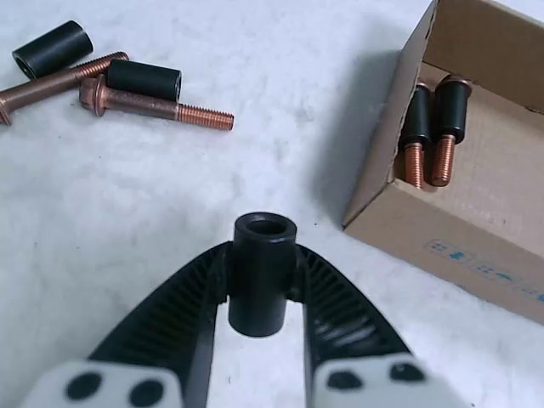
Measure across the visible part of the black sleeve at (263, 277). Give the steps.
Actual size ≈ 4.1 cm
Edge pixels: (262, 212), (265, 336)
Apparent size = √((265 - 262)² + (336 - 212)²) = 124 px
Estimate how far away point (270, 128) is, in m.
0.21
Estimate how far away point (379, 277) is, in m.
0.18
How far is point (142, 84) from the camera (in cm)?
18.6
